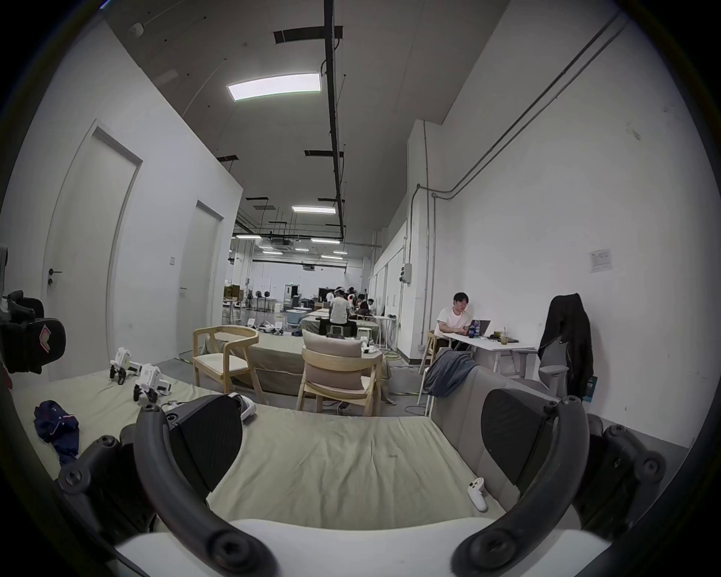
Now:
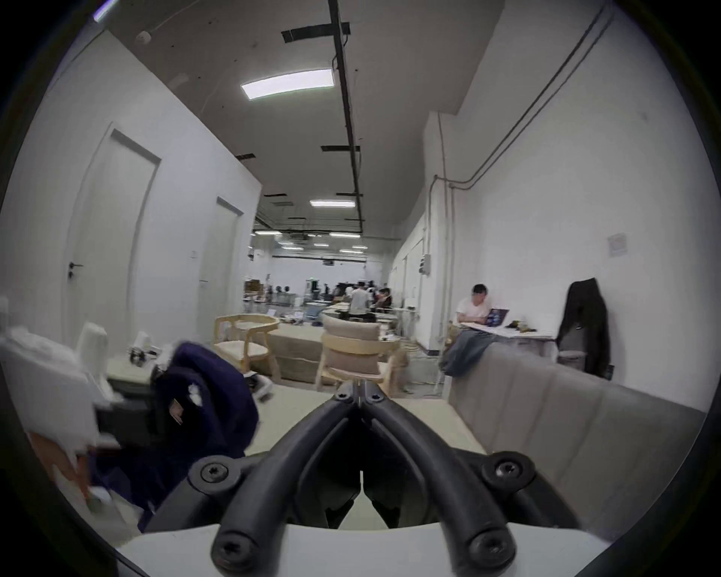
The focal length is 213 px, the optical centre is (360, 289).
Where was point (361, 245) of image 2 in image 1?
[342, 250]
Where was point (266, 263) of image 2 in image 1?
[246, 268]
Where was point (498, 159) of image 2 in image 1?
[482, 169]
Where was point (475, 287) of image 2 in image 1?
[456, 296]
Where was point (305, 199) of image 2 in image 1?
[287, 204]
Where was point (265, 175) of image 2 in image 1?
[247, 178]
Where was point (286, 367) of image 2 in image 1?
[267, 379]
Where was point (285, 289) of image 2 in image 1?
[265, 294]
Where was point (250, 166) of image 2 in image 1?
[231, 169]
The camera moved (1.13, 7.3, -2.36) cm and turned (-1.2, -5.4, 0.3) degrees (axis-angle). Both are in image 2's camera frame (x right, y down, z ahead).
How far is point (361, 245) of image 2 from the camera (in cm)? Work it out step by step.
In image 1: (342, 250)
Lens distortion: small
With the camera's turn undone = (342, 250) rotated by (1.2, 5.4, -0.3) degrees = (362, 246)
Shift in x = 362 - 361 = 1 px, too small to triangulate
Depth by eye: about 790.9 cm
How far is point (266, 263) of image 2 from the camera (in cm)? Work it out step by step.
In image 1: (246, 268)
Lens distortion: too large to triangulate
Depth by eye: about 798.5 cm
